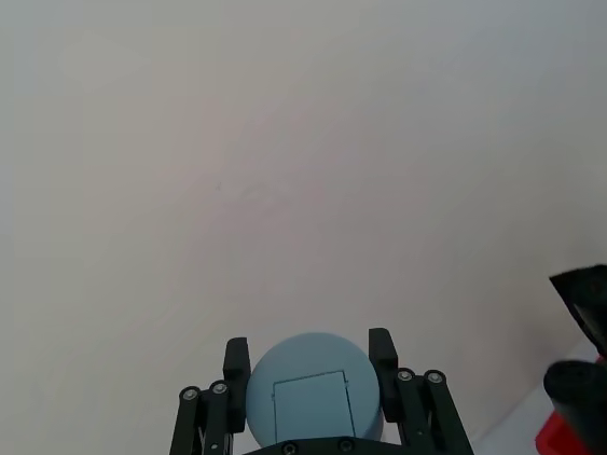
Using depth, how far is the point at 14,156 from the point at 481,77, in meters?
Best guess: 0.407 meters.
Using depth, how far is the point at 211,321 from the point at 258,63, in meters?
Best guess: 0.217 meters.
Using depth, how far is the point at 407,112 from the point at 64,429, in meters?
Best guess: 0.391 meters.
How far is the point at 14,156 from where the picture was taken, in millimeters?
Depth: 289 millimeters.
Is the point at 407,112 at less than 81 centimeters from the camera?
Yes.
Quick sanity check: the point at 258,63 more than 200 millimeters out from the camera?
Yes.
